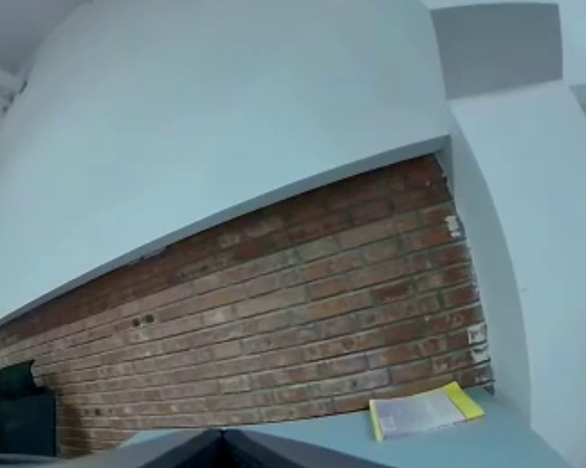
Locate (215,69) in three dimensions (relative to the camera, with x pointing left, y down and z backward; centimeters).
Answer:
(22.3, -54.4, -83.1)

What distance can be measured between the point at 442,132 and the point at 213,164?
0.61 metres

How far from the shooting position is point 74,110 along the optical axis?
0.96m

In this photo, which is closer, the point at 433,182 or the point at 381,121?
the point at 381,121

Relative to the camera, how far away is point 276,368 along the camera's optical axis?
2.510 feet

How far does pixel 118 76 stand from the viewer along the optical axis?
0.93m

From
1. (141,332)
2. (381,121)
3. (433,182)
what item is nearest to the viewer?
(381,121)

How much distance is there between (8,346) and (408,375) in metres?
2.13

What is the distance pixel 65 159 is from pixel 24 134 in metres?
0.56

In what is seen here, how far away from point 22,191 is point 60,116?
427 millimetres

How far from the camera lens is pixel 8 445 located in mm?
580

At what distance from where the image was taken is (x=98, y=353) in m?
0.88

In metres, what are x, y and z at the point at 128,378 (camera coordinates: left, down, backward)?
(0.637, 0.559, -0.834)

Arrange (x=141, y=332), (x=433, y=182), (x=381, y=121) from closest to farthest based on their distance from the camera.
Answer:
(x=381, y=121) < (x=433, y=182) < (x=141, y=332)

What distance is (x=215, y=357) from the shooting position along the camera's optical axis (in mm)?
801

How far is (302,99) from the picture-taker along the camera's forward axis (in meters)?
0.76

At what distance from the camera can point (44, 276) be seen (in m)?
0.84

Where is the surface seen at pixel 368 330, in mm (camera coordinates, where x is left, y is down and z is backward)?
(-224, 265, -751)

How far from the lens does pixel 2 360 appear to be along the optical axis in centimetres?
100.1

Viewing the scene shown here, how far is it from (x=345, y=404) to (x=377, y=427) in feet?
0.55

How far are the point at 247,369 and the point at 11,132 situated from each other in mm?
1879

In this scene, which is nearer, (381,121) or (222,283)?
(381,121)

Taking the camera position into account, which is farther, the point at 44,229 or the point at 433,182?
the point at 44,229
